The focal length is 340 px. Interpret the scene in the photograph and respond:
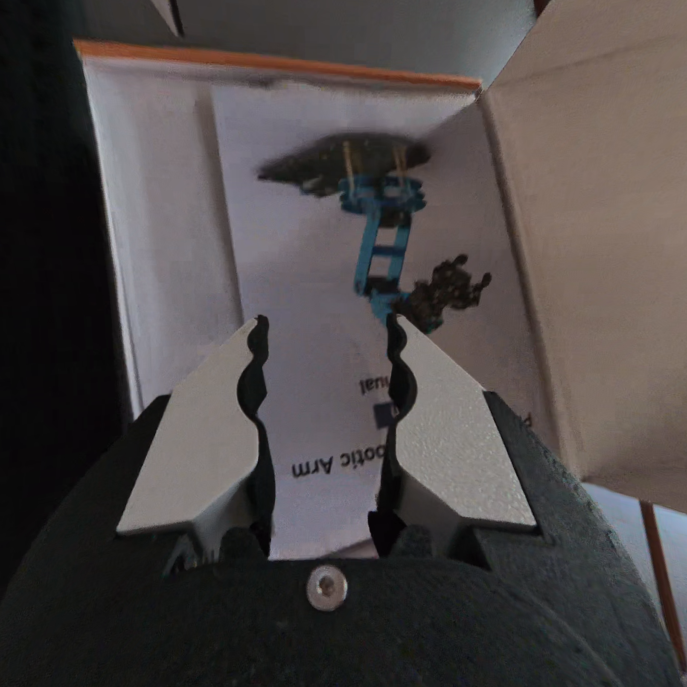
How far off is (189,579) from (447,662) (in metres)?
0.037

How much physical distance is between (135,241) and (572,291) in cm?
30.7

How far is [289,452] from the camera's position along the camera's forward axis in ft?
0.691

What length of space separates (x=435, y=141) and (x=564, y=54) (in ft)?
0.379

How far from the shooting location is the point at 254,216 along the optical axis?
0.222 m

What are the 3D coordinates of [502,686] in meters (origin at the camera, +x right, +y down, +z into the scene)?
(0.019, 0.041, 0.041)

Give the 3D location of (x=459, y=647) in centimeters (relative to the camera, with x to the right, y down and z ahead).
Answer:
(1.5, 3.9, 4.4)

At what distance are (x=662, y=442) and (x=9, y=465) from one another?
0.445m

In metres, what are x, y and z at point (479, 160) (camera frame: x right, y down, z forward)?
(0.107, -0.146, 0.280)

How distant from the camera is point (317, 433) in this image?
21.7cm

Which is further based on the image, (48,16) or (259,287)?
(48,16)

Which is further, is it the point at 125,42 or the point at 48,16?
the point at 125,42

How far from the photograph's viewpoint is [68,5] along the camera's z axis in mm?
257

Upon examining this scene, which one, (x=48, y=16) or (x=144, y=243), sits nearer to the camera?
(x=144, y=243)

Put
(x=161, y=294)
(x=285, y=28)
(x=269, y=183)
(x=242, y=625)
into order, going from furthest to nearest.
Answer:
1. (x=285, y=28)
2. (x=269, y=183)
3. (x=161, y=294)
4. (x=242, y=625)

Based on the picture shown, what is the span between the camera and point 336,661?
0.140ft

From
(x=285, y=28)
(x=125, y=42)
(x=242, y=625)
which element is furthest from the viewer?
(x=285, y=28)

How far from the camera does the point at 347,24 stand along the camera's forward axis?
0.354 m

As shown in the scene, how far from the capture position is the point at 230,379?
9.6 centimetres

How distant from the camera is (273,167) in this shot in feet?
0.752

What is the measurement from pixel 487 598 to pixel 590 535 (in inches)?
1.02

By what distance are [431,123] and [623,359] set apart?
23.1 cm

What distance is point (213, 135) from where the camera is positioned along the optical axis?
0.225 meters
